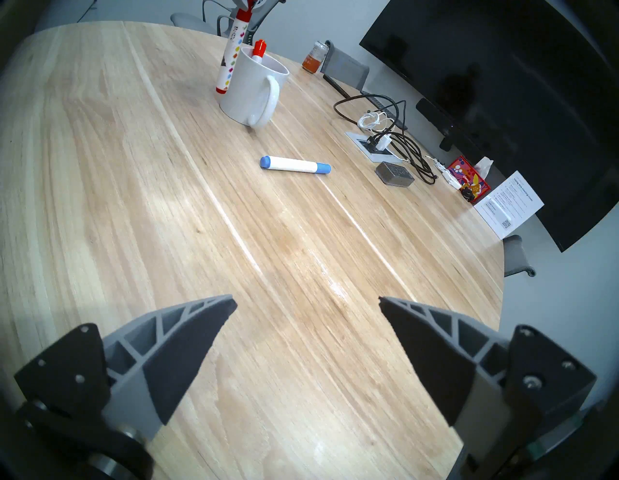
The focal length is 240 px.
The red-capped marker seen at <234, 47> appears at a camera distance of 0.258 m.
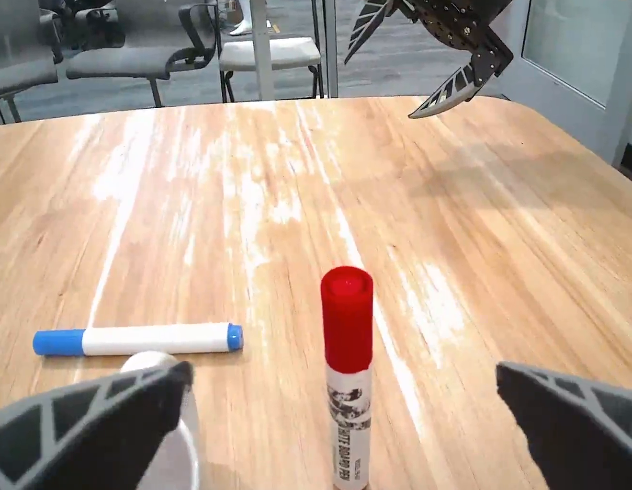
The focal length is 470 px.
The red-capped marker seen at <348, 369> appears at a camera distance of 0.158 m.
